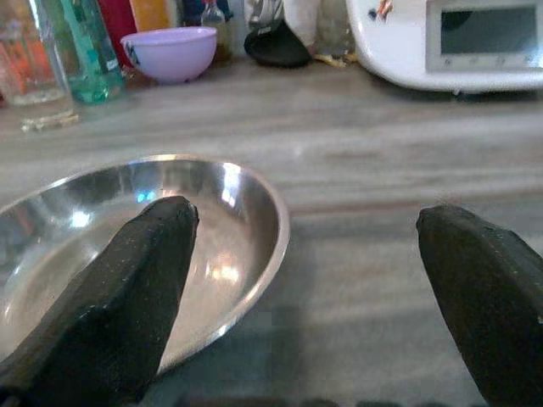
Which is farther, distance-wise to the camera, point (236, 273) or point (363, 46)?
point (363, 46)

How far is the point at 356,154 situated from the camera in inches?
10.32

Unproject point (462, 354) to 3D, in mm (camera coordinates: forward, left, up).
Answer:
(79, -45, -36)

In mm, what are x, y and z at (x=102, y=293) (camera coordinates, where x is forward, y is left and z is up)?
(58, 29, -16)

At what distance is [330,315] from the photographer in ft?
0.455

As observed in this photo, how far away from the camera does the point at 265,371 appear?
120mm

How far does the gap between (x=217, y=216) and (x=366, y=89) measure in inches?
12.03

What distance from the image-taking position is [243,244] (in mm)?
169

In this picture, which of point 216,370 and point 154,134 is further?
point 154,134

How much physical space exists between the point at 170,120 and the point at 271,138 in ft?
0.408

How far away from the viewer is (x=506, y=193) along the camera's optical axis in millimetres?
204

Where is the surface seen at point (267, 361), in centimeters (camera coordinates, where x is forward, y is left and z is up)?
(12.4, 0.1, -5.9)

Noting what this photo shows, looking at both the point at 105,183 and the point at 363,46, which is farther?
the point at 363,46

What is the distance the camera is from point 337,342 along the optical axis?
0.128 meters

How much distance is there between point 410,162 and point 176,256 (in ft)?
0.679

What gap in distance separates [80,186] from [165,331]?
15.4cm

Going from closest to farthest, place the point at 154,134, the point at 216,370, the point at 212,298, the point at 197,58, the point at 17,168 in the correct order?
the point at 216,370 → the point at 212,298 → the point at 17,168 → the point at 154,134 → the point at 197,58

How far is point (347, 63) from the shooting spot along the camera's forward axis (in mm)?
536

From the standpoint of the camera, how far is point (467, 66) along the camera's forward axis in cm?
34.4

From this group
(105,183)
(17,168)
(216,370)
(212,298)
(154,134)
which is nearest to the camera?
(216,370)

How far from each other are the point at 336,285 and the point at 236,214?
6.3 centimetres

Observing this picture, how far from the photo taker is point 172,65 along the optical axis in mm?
475
